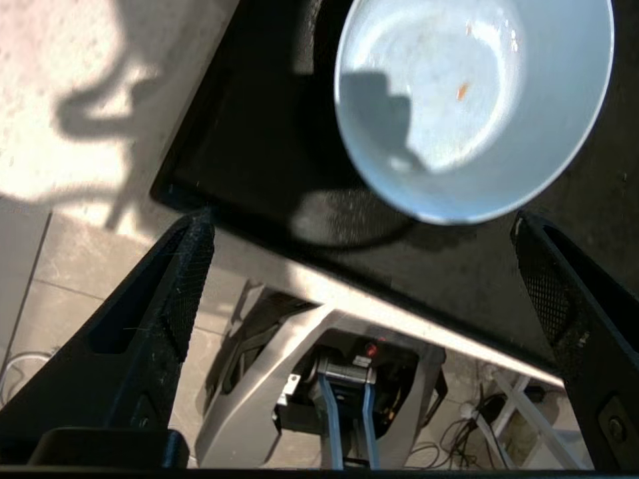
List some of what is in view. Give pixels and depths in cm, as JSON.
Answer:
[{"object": "dish", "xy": [474, 106], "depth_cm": 22.4}, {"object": "tray", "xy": [634, 233], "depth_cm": 28.2}]

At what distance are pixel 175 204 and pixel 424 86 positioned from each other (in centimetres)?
13.5

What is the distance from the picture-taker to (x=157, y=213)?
224 mm

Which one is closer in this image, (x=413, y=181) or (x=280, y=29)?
(x=280, y=29)

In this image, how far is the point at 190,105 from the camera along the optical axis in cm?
18.9

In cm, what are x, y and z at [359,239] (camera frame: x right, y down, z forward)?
(2.2, 0.0, 24.4)

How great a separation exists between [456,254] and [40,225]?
2.909 ft

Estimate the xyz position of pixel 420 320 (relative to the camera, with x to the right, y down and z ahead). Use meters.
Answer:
(0.064, 0.051, 0.274)

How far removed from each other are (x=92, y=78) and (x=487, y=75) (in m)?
0.188

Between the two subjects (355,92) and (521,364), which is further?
(521,364)

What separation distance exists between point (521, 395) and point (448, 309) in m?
1.229

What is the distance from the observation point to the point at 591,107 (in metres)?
0.188

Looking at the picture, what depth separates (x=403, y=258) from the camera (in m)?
0.254

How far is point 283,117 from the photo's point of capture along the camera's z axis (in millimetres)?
211

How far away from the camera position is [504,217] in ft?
0.842

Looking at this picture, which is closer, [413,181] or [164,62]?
[164,62]

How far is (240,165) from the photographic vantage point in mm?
216

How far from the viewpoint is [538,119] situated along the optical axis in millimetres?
209
